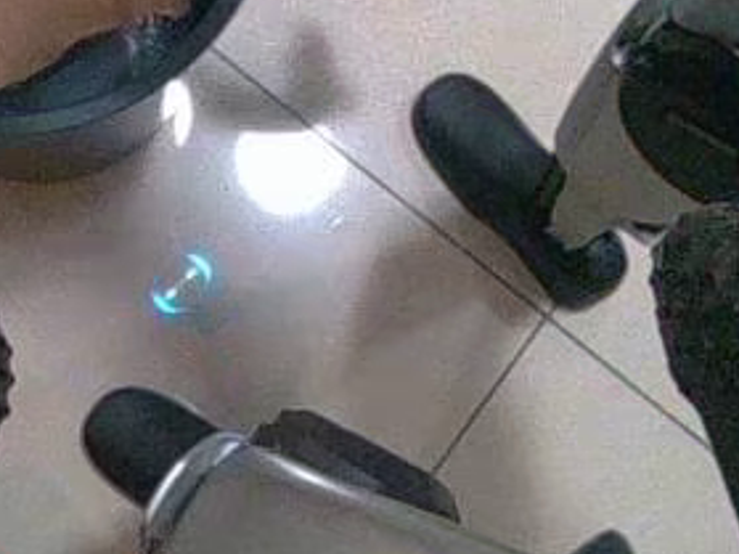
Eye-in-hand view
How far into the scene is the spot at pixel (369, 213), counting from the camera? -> 69.4 centimeters.
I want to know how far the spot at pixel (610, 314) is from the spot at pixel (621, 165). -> 23.3 centimeters.
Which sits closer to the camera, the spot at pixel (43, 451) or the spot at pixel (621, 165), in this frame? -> The spot at pixel (621, 165).
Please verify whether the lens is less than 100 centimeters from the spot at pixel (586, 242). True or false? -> True.
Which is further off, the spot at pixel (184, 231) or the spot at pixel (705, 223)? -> The spot at pixel (184, 231).
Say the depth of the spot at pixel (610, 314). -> 72.7 centimeters.
